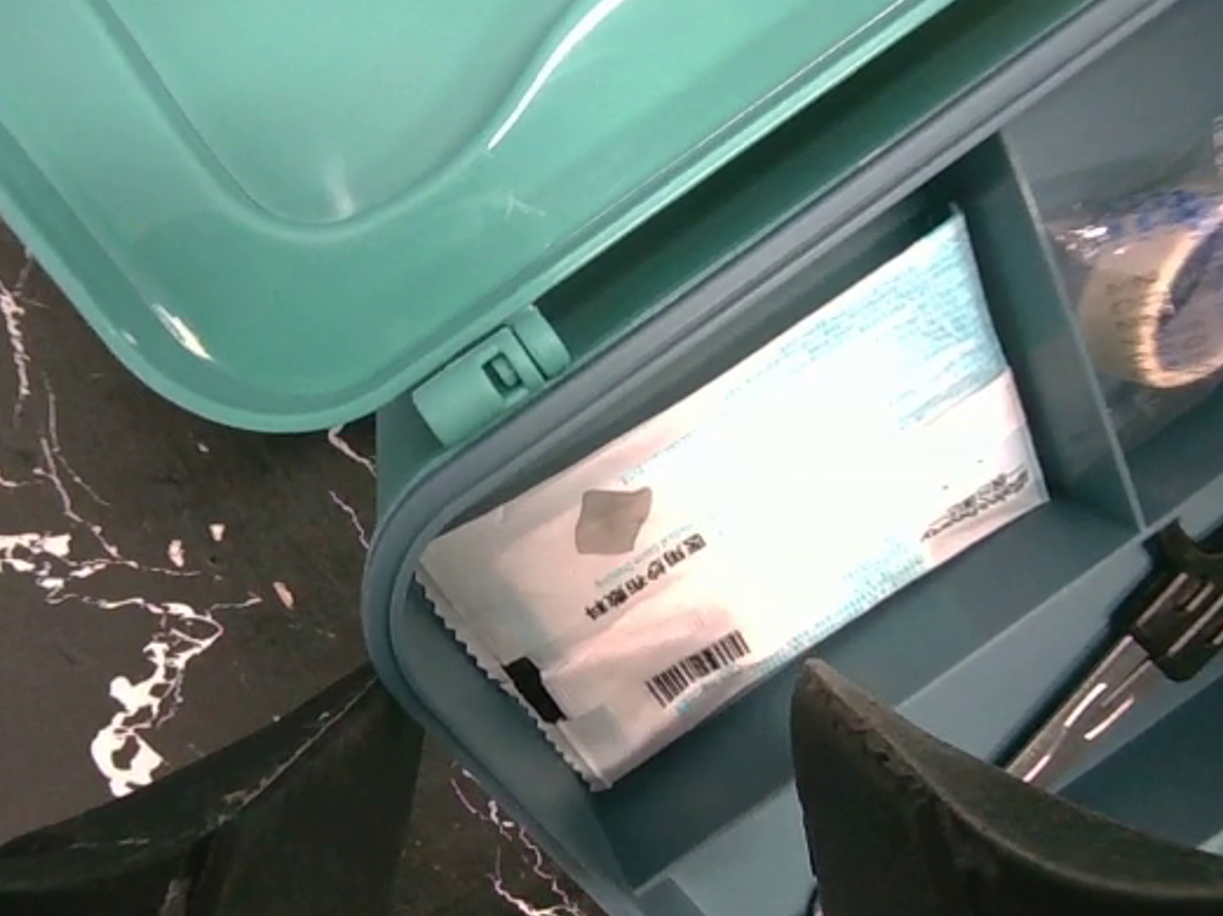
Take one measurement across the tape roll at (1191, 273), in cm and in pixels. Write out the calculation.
True size ≈ 2.9 cm
Edge pixels: (1194, 193), (1194, 381)
Apparent size = 381 − 193 = 188 px
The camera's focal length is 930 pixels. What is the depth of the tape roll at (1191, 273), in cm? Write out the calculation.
Distance = focal length × true size ÷ apparent size = 930 × 2.9 ÷ 188 = 14.3 cm
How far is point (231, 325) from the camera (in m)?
0.12
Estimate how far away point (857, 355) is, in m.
0.14
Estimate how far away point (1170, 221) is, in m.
0.14
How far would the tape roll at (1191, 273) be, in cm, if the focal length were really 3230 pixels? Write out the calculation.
Distance = focal length × true size ÷ apparent size = 3230 × 2.9 ÷ 188 = 49.8 cm
